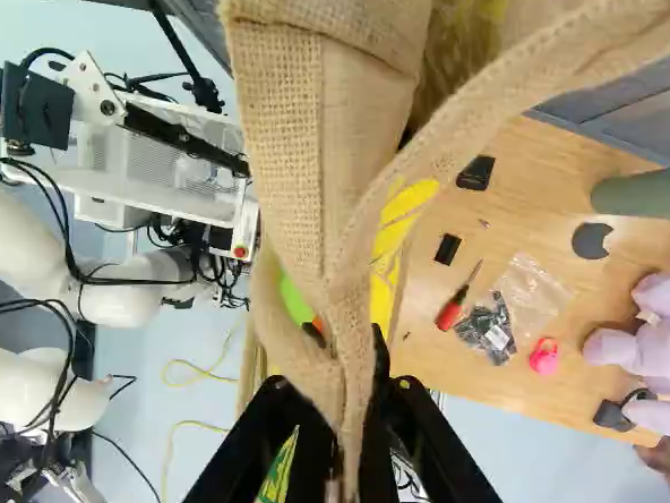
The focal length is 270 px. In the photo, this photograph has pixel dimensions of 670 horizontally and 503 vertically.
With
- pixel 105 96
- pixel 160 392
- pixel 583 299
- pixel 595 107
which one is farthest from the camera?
pixel 160 392

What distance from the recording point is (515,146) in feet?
1.707

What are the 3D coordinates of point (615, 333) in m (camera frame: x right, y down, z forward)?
(0.567, 0.165, 0.514)

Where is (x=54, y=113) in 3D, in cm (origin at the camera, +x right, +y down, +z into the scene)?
(-21.5, -10.5, 21.1)

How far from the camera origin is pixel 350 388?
9.5 cm

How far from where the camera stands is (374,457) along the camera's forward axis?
0.090 meters

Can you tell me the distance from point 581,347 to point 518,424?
110.1cm

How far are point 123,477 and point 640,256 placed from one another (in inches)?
96.24

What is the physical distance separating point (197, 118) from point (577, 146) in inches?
28.66

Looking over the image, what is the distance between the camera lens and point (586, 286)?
54.5 centimetres

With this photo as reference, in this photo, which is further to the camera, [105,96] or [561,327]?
[561,327]

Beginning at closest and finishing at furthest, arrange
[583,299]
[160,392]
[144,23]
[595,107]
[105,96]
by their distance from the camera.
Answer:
[105,96]
[595,107]
[583,299]
[144,23]
[160,392]

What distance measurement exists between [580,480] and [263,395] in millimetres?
2202

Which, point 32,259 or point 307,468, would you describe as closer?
point 307,468

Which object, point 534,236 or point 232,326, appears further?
point 232,326

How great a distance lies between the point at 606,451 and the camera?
1310 mm

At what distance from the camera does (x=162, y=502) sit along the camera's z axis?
4.853 ft

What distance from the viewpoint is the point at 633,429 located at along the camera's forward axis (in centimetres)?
57.1

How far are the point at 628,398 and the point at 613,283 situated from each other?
0.926 ft

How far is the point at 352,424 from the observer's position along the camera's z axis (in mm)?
96

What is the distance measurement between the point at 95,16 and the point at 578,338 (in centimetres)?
204.7

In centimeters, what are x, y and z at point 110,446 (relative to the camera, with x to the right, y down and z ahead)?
(-126.2, 109.6, 144.6)

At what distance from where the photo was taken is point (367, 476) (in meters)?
0.084
